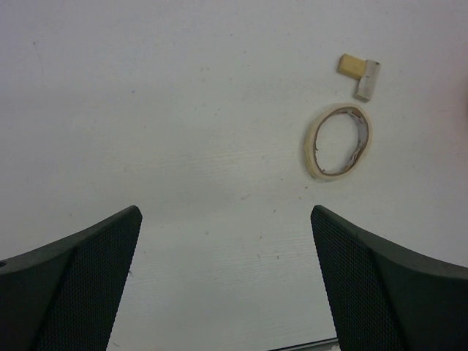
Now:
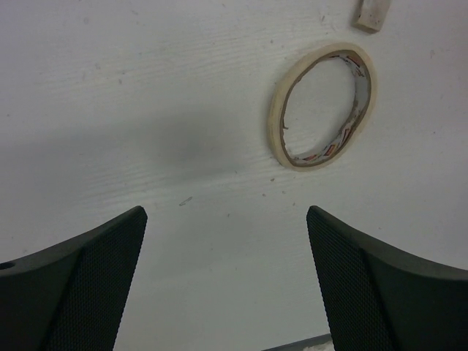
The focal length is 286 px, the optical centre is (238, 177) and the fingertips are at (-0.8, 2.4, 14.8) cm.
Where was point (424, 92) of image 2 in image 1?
[403, 139]
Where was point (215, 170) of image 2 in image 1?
[267, 176]
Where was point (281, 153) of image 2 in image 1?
[314, 165]
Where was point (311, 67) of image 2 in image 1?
[331, 115]
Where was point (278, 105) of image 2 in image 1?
[312, 135]
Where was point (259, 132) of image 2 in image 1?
[298, 153]
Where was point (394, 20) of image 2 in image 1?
[378, 96]
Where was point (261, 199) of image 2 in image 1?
[298, 201]
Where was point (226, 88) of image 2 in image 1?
[277, 124]
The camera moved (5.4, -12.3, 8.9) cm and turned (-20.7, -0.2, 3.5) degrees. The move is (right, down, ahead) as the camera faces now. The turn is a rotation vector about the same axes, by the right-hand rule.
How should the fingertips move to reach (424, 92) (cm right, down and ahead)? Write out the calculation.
Same point in image 1: (403, 139)
Lens distortion: small
Without the rotation = (403, 139) rotated by (20.7, 0.2, -3.5) degrees = (420, 11)
Parallax in y = 11 − 92 = -81 px
Pixels from centre = 11 − 177 = -166 px
Depth = (focal length × move down − pixels from centre × move ahead) ÷ parallax = (286 × (-12.3) − (-166) × 8.9) ÷ (-81) = (-3517.8 − (-1477.4)) ÷ (-81) = -2040.4 ÷ (-81) = 25.2 cm
Right of the camera ≈ 16.6 cm
Down from the camera ≈ -7.6 cm
From the fingertips = (right, down, depth) − fingertips = (16.6, -7.6, 25.2) − (-0.8, 2.4, 14.8) = (17.4, -10.0, 10.4) cm
Between the fingers? no
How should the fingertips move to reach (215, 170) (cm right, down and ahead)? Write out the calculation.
Same point in image 1: (267, 176)
Lens distortion: small
Without the rotation = (267, 176) rotated by (20.7, 0.2, -3.5) degrees = (267, 66)
Parallax in y = 66 − 170 = -104 px
Pixels from centre = 66 − 177 = -111 px
Depth = (focal length × move down − pixels from centre × move ahead) ÷ parallax = (286 × (-12.3) − (-111) × 8.9) ÷ (-104) = (-3517.8 − (-987.9)) ÷ (-104) = -2529.9 ÷ (-104) = 24.3 cm
Right of the camera = (x − centre x) × depth ÷ focal length = (215 − 238) × 24.3 ÷ 286 = -2.0 cm
Down from the camera = (y − centre y) × depth ÷ focal length = (170 − 177) × 24.3 ÷ 286 = -0.6 cm
From the fingertips = (right, down, depth) − fingertips = (-2.0, -0.6, 24.3) − (-0.8, 2.4, 14.8) = (-1.2, -3.0, 9.5) cm
Between the fingers? no
